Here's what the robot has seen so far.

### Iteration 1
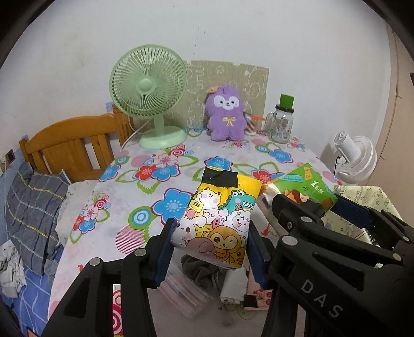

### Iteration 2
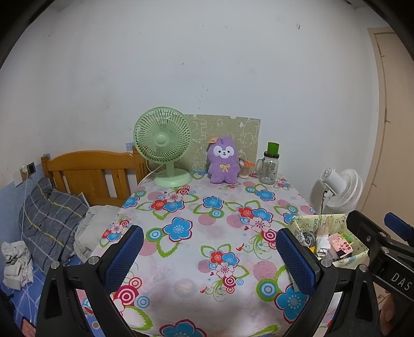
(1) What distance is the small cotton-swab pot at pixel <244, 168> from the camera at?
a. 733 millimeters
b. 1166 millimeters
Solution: a.
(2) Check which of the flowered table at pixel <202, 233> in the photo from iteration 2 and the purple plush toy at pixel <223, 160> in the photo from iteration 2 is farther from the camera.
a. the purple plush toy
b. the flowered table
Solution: a.
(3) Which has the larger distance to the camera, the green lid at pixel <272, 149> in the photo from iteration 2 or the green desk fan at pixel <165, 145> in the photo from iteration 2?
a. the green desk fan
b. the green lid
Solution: b.
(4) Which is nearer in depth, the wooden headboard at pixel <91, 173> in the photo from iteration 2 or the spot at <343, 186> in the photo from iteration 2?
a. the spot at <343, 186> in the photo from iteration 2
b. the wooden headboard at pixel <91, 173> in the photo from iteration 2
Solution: a.
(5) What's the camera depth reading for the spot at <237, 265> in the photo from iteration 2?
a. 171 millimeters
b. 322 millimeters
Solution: b.
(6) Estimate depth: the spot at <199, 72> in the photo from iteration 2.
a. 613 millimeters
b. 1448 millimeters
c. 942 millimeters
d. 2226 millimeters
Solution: a.
